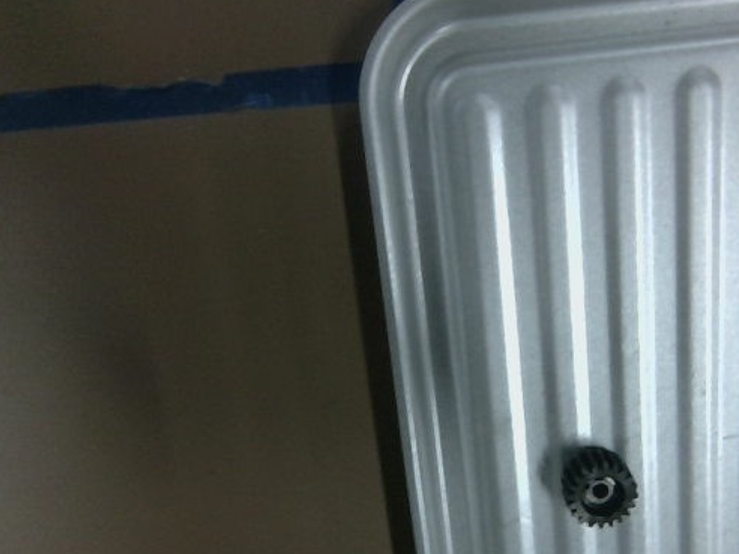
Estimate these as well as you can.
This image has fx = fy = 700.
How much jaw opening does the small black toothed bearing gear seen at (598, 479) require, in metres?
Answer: 0.020
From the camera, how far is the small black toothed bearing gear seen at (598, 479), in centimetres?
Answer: 20.8
